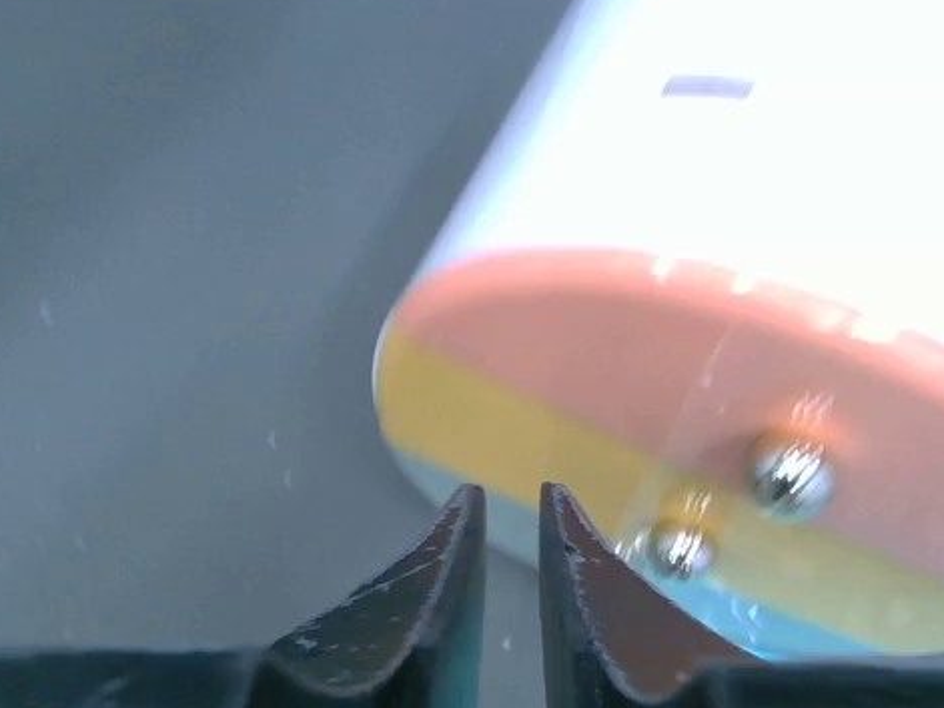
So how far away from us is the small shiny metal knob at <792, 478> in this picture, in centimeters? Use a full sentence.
The camera sees the small shiny metal knob at <792, 478> at a depth of 18.3 centimeters.
